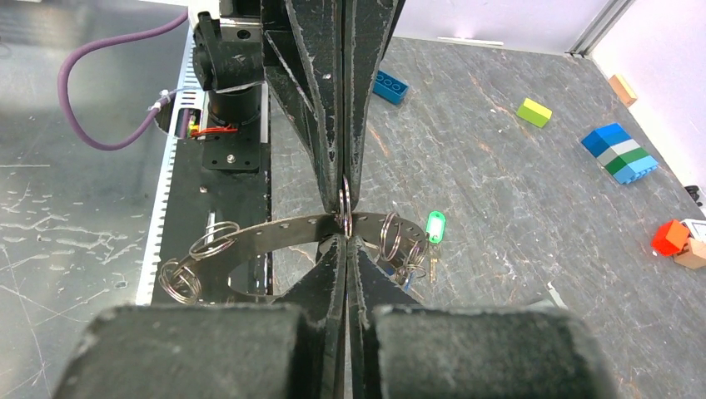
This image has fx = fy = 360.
Give the horizontal offset in the image from the fingertips to the green tag. (Unit: millimetres) Format: JSON Count left as positive. -> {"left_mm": -115}
Quick check: fingertips to the green tag, along the approach axis, how far? (Unit: millimetres) Format: JSON -> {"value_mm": 198}
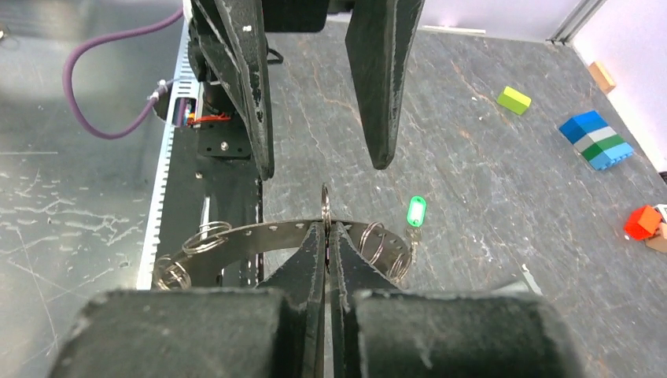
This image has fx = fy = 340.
Give the horizontal offset in the image from the fingertips to the green tag. (Unit: millimetres) Format: JSON Positive means left. -> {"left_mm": -122}
Quick check: fingertips to the green tag, along the approach axis, how far? (Unit: millimetres) Format: JSON -> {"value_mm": 205}
